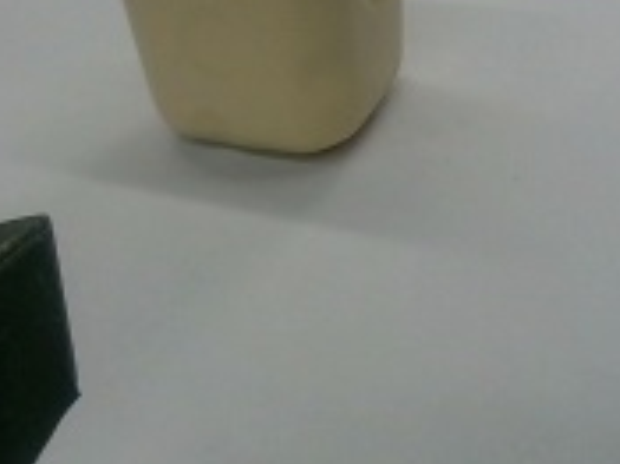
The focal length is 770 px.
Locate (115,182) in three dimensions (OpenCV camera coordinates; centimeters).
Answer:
(-7.1, -1.8, 29.1)

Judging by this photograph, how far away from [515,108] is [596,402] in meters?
0.150

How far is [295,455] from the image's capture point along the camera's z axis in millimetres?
185

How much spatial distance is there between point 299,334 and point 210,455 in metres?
0.044

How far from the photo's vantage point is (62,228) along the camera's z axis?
0.272m

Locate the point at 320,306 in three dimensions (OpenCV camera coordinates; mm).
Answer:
(3, 22, 225)

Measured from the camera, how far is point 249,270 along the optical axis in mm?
242

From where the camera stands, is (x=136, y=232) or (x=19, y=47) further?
(x=19, y=47)

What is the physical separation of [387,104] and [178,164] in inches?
3.45

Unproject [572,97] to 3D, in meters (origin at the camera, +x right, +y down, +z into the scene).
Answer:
(0.106, -0.054, 0.305)

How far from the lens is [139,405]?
0.204m

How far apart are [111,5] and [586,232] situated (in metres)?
0.299

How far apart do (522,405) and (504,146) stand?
0.399 feet

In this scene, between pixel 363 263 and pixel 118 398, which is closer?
pixel 118 398

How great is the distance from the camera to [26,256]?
0.282 ft

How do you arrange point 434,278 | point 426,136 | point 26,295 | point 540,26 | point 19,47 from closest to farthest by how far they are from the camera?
point 26,295 → point 434,278 → point 426,136 → point 540,26 → point 19,47

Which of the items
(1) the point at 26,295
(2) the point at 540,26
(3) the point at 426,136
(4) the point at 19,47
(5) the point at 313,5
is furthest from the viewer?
(4) the point at 19,47

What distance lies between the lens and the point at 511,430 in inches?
7.15

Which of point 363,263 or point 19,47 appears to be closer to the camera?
point 363,263

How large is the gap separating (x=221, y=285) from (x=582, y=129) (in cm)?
14.9

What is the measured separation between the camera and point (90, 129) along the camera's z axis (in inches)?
12.77

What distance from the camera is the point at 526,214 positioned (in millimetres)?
248

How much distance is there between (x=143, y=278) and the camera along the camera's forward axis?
24.6 cm
